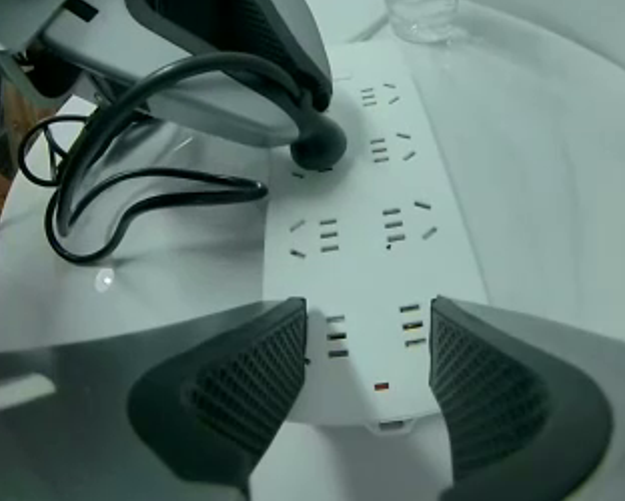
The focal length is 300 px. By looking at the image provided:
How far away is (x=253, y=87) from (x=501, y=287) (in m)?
0.144

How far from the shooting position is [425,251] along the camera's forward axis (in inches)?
4.84

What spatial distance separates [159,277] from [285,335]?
0.410ft

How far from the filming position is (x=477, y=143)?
16.4cm

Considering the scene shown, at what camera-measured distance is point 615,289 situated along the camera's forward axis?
0.376 feet

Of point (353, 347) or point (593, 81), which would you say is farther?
point (593, 81)

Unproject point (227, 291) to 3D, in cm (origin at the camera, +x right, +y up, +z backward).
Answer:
(-4.8, -2.4, -18.0)

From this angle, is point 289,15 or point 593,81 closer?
point 289,15

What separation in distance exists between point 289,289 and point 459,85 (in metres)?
0.187

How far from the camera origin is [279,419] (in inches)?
4.42

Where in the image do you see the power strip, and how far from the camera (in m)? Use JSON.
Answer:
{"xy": [373, 219], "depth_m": 0.134}

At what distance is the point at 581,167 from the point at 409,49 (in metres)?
0.170

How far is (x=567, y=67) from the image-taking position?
16.0 cm

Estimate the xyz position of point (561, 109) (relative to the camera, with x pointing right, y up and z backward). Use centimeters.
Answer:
(17.6, 9.0, -15.2)

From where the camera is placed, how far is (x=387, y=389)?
112mm

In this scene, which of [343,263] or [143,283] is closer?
[343,263]

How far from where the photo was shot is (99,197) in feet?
0.769

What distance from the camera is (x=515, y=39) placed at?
185 mm
